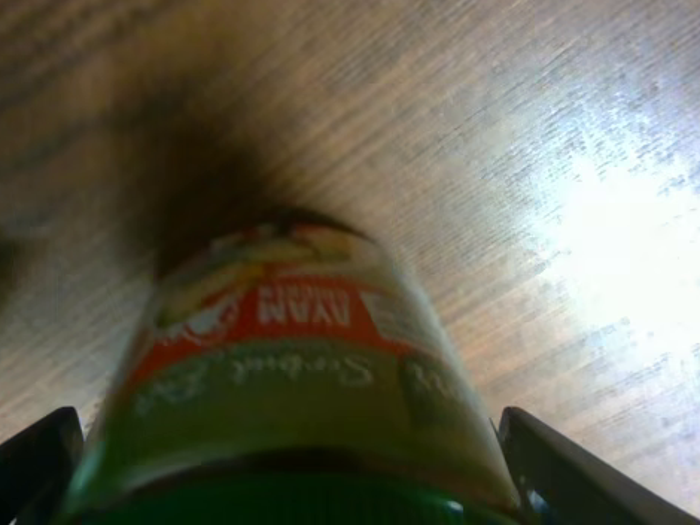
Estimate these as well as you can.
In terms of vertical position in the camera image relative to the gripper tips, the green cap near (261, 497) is further down.
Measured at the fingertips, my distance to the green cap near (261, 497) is 5.1 cm.
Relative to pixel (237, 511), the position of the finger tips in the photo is higher.
